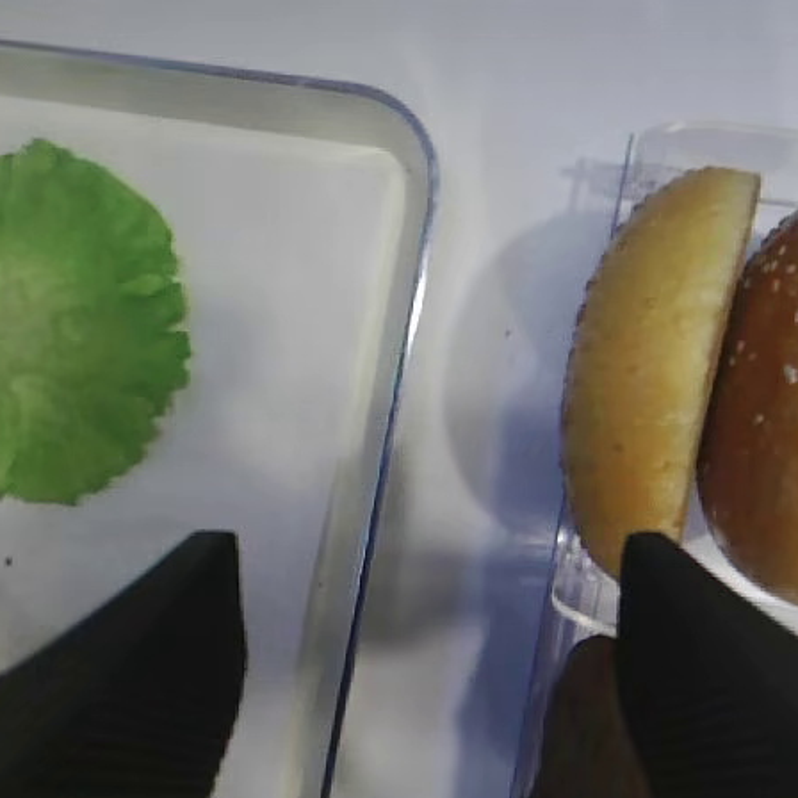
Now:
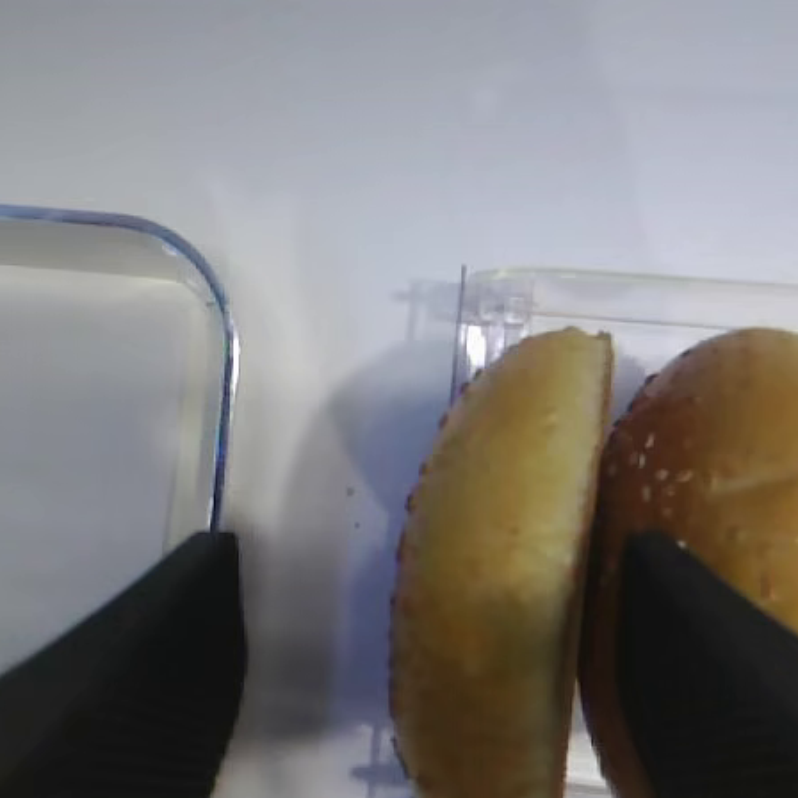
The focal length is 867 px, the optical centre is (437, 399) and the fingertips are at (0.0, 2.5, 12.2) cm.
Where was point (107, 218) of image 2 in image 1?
[346, 86]
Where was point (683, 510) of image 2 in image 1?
out of view
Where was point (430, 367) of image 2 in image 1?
[585, 233]
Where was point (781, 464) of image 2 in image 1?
out of view
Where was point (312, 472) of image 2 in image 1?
[477, 317]
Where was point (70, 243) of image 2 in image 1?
[310, 108]
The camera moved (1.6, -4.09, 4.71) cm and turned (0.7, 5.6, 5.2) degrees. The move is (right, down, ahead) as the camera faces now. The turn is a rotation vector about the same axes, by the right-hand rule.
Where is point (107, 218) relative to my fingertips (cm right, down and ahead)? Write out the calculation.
Same point in image 1: (346, 86)
Lens distortion: small
With the camera's turn undone = (346, 86) rotated by (-0.7, -5.6, -5.2) degrees = (232, 106)
Disparity in x = 232 - 107 = 125 px
Pixels from centre = 232 - 437 = -205 px
Depth = (focal length * move right - pixels from centre * move ahead) / disparity = (867 * 1.6 - (-205) * 4.71) / 125 = (1387.2 - (-965.55)) / 125 = 2352.75 / 125 = 18.8 cm
Right of the camera = (x - centre x) * depth / focal length = (107 - 437) * 18.8 / 867 = -7.2 cm
Down from the camera = (y - centre y) * depth / focal length = (218 - 399) * 18.8 / 867 = -3.9 cm
Offset = (right, down, depth) - fingertips = (-7.2, -3.9, 18.8) - (0.0, 2.5, 12.2) = (-7.2, -6.4, 6.6) cm
Between the fingers? no
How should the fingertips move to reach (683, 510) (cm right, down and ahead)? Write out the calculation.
Same point in image 1: out of view, so can't triangulate
Depth ~ 12.7 cm
Right of the camera = (x - centre x) * depth / focal length = (683 - 437) * 12.7 / 867 = 3.6 cm
Down from the camera = (y - centre y) * depth / focal length = (510 - 399) * 12.7 / 867 = 1.6 cm
Offset = (right, down, depth) - fingertips = (3.6, 1.6, 12.7) - (0.0, 2.5, 12.2) = (3.6, -0.9, 0.5) cm
Between the fingers? maybe
